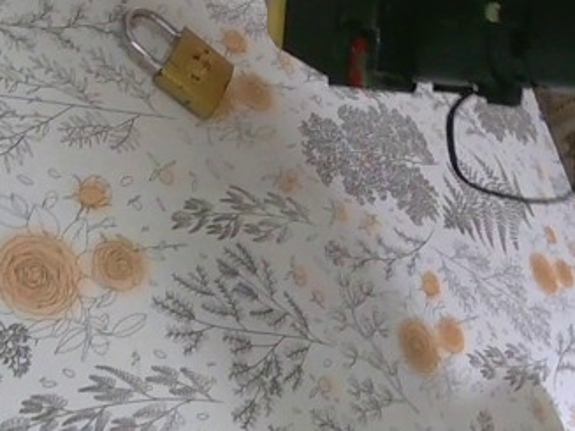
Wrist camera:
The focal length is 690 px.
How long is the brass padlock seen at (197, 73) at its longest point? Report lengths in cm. 7
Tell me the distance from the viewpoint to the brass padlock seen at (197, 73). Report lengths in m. 0.41
